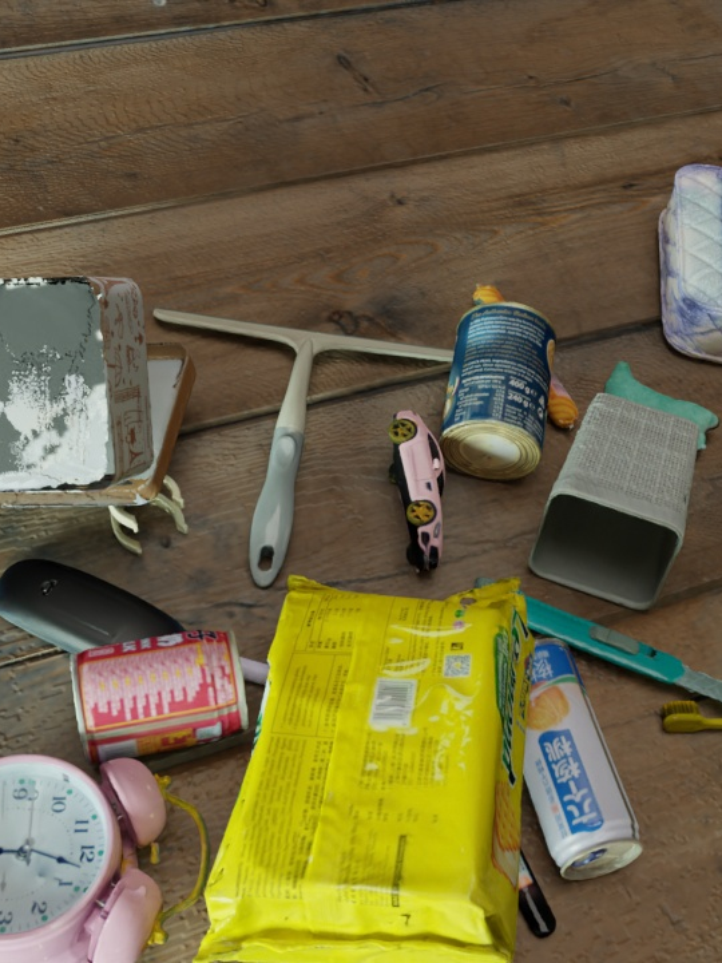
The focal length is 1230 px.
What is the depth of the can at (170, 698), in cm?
71.6
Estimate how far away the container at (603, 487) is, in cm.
84.3
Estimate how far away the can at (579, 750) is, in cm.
73.1
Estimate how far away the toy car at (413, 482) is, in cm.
84.5
